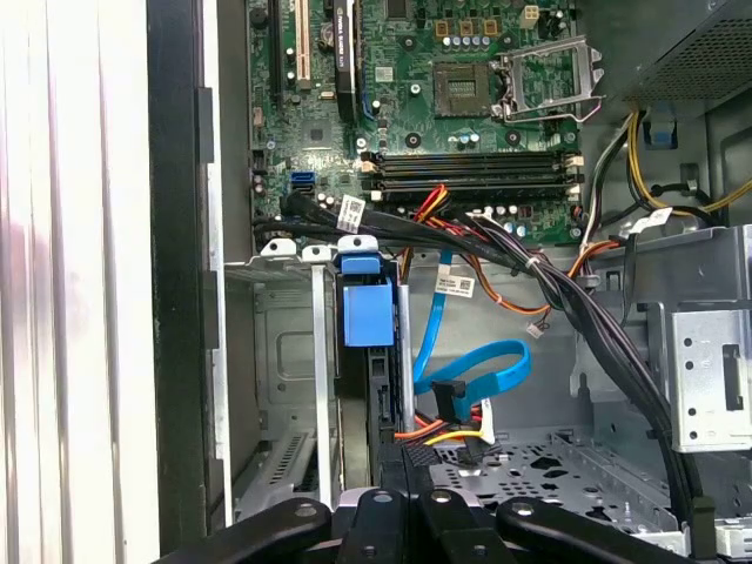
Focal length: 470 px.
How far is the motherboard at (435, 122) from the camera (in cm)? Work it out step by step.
Real span ≈ 24.2 cm
Endpoints: (250, 122), (576, 122)
Span in the image = 576 - 250 = 326 px
Depth = focal length * real span / span in the image = 470 * 24.2 / 326 = 34.9 cm
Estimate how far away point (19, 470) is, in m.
0.353
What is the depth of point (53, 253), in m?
0.358
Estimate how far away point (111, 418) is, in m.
0.355
